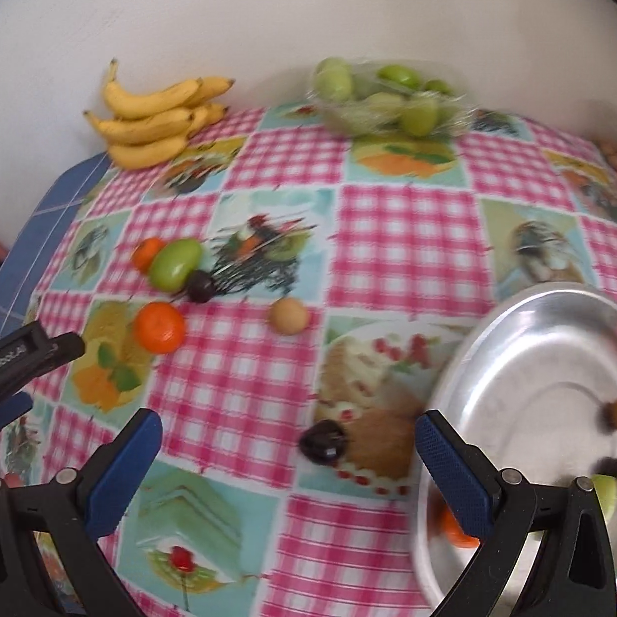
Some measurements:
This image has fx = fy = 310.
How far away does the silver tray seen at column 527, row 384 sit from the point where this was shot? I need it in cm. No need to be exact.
Approximately 15 cm

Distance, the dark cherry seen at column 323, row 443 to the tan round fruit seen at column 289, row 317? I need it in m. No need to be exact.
Approximately 0.08 m

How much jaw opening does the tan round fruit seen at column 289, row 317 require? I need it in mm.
Approximately 25 mm

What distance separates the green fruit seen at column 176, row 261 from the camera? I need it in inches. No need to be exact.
Approximately 9 in

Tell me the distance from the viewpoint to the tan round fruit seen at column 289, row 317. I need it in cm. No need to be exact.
Approximately 20 cm

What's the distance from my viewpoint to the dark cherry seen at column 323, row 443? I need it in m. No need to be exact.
Approximately 0.16 m

